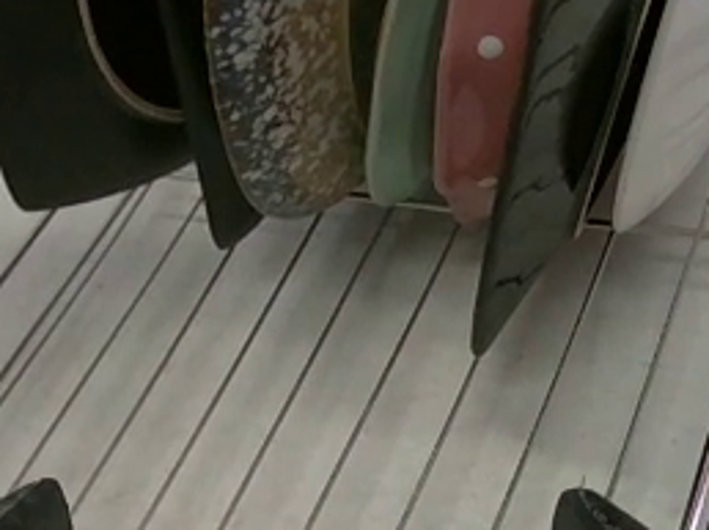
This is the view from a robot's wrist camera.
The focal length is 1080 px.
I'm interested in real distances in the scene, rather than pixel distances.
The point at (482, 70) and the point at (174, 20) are 3.6 inches apart.
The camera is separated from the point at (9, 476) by 17.0 inches.
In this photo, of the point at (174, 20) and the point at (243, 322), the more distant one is the point at (243, 322).
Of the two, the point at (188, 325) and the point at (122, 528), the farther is the point at (188, 325).
